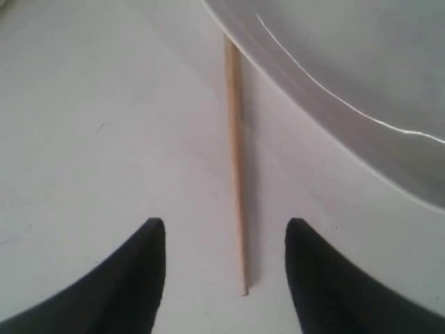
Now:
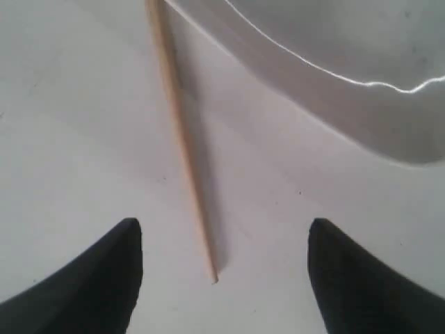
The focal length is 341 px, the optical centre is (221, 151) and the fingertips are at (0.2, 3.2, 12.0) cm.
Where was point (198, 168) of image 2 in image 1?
[246, 188]
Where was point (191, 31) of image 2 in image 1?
[256, 76]
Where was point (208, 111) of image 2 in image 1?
[263, 143]
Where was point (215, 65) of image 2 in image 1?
[273, 105]
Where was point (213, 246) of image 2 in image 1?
[249, 262]
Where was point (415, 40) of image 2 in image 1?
out of view
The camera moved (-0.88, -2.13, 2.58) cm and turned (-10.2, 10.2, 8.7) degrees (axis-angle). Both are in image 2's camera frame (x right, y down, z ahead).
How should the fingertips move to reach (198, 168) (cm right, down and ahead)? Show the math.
Match in image 1: (246, 188)
Lens distortion: small
Without the rotation = (246, 188) rotated by (10.2, -10.2, -8.7) degrees = (186, 128)
Parallax in y = 128 - 168 = -40 px
Pixels from centre = 128 - 151 = -23 px
Depth = (focal length × move down - pixels from centre × move ahead) / parallax = (341 × (-2.13) - (-23) × 2.58) / (-40) = (-726.33 - (-59.34)) / (-40) = -666.99 / (-40) = 16.7 cm
Right of the camera = (x - centre x) × depth / focal length = (198 - 221) × 16.7 / 341 = -1.1 cm
Down from the camera = (y - centre y) × depth / focal length = (168 - 151) × 16.7 / 341 = 0.8 cm
From the fingertips = (right, down, depth) - fingertips = (-1.1, 0.8, 16.7) - (0.2, 3.2, 12.0) = (-1.3, -2.4, 4.7) cm
Between the fingers? no
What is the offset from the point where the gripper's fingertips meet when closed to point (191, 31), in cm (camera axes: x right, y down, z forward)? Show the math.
Match in image 1: (256, 76)
Lens distortion: small
Without the rotation = (256, 76) rotated by (10.2, -10.2, -8.7) degrees = (178, 9)
Parallax in y = 9 - 31 = -22 px
Pixels from centre = 9 - 151 = -142 px
Depth = (focal length × move down - pixels from centre × move ahead) / parallax = (341 × (-2.13) - (-142) × 2.58) / (-22) = (-726.33 - (-366.36)) / (-22) = -359.97 / (-22) = 16.4 cm
Right of the camera = (x - centre x) × depth / focal length = (191 - 221) × 16.4 / 341 = -1.4 cm
Down from the camera = (y - centre y) × depth / focal length = (31 - 151) × 16.4 / 341 = -5.8 cm
From the fingertips = (right, down, depth) - fingertips = (-1.4, -5.8, 16.4) - (0.2, 3.2, 12.0) = (-1.6, -9.0, 4.4) cm
Between the fingers? no
